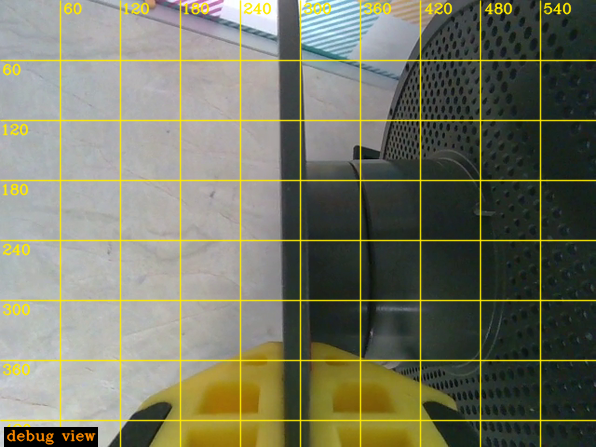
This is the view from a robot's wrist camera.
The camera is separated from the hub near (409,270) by 111 mm.
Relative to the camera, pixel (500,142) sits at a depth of 110 mm.
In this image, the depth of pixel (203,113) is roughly 405 mm.
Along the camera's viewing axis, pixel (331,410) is 62 mm out.
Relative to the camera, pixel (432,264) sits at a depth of 111 mm.
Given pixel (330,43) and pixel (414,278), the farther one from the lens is pixel (330,43).
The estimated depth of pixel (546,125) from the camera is 94 mm.
